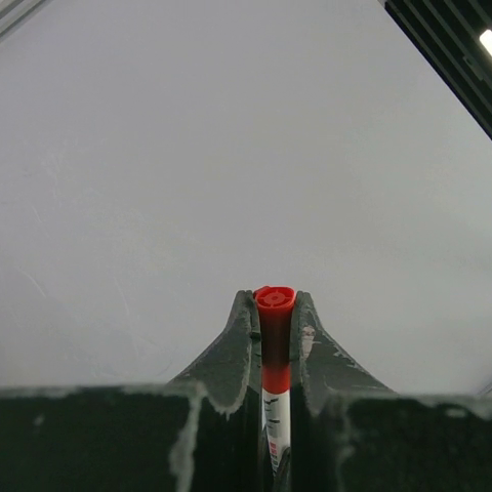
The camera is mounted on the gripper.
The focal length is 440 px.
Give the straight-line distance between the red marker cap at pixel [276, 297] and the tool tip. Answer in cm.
1.7 cm

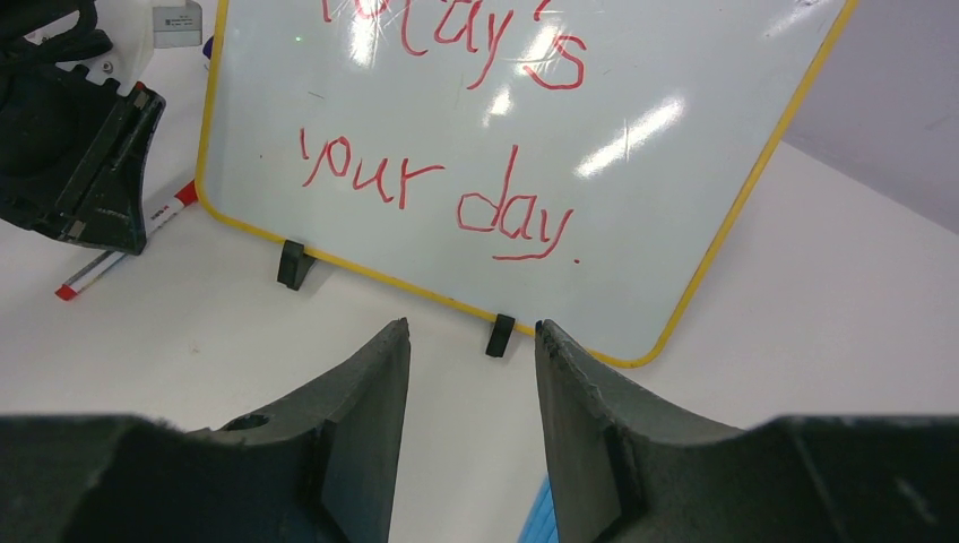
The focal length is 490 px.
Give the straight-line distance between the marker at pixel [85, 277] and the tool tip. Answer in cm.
32.1 cm

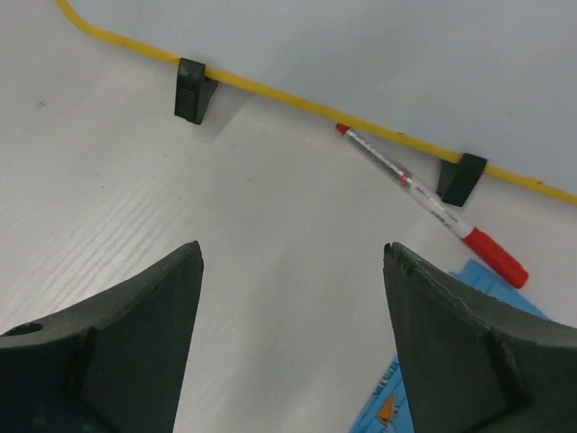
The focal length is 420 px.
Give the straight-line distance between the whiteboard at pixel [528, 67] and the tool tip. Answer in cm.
13.9 cm

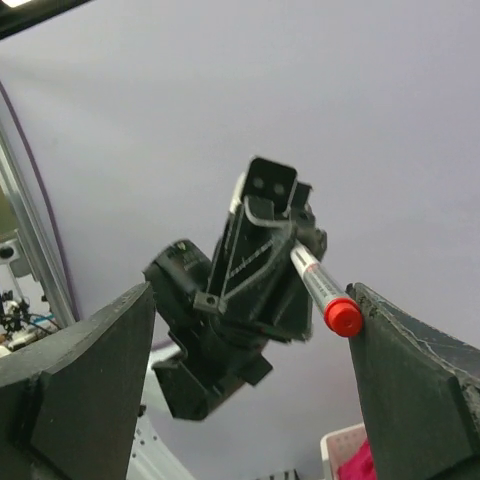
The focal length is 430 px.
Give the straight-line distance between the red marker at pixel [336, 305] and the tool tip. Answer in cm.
3.4 cm

